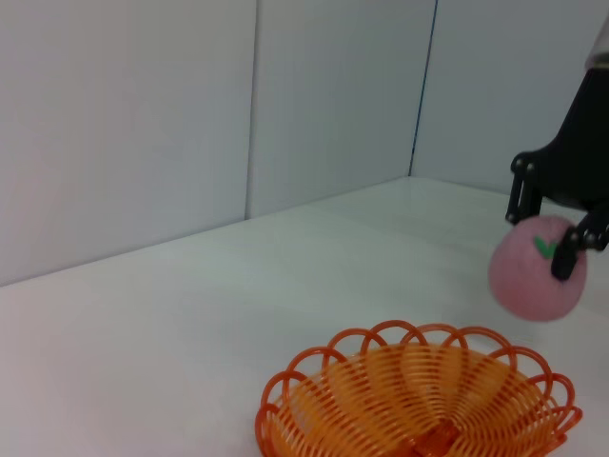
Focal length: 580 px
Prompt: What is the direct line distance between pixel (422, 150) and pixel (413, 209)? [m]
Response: 0.195

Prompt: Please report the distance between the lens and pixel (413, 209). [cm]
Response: 71.5

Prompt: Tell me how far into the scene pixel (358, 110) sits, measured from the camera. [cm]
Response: 73.5

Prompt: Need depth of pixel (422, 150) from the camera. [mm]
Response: 878

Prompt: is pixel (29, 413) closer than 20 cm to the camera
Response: No.

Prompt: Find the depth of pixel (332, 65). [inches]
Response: 26.4

